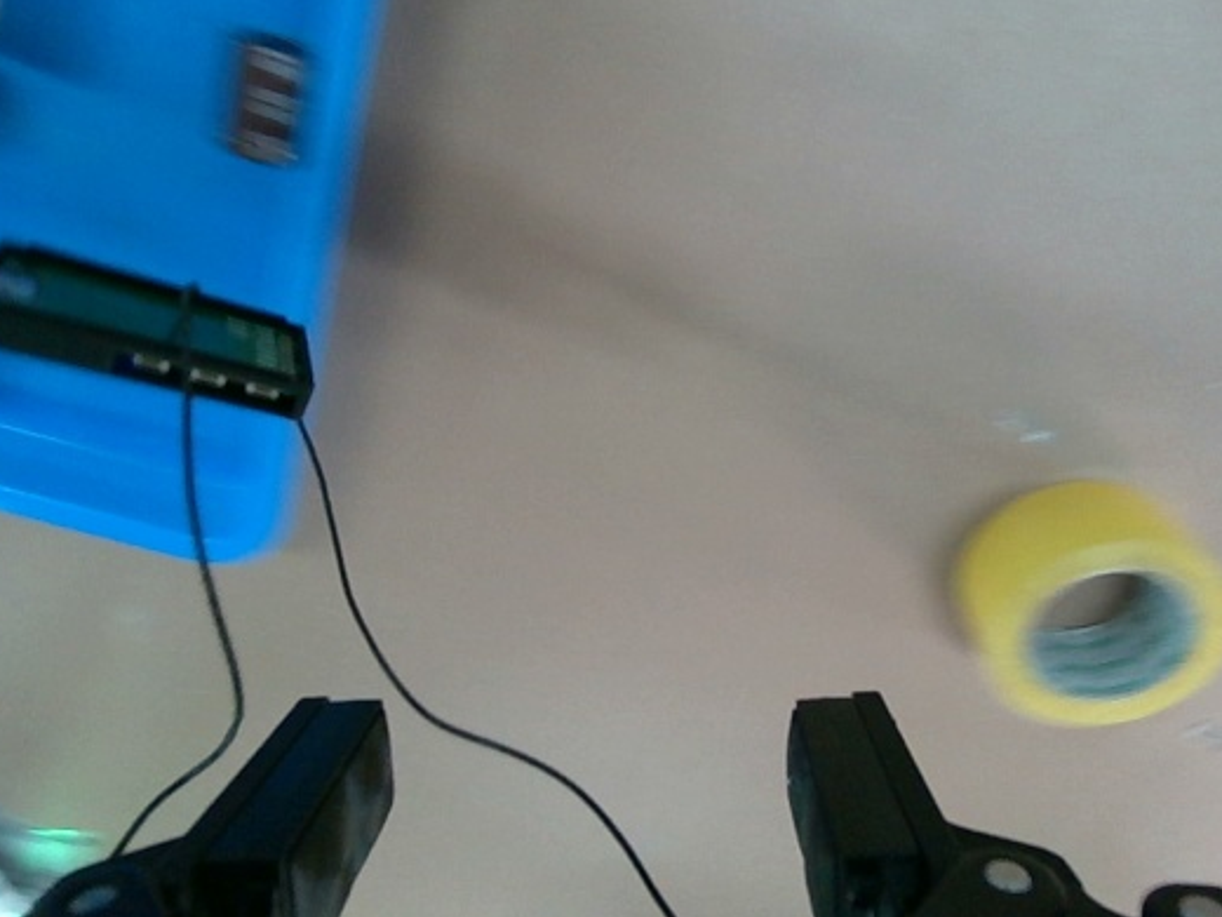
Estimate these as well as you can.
Operator: To pick up the tape near (1115, 671), how wide is it across (cm)?
Robot: ~10.7 cm
Operator: If I'm looking through this camera, how far away is the tape near (1115, 671) (cm)?
Robot: ~43.9 cm
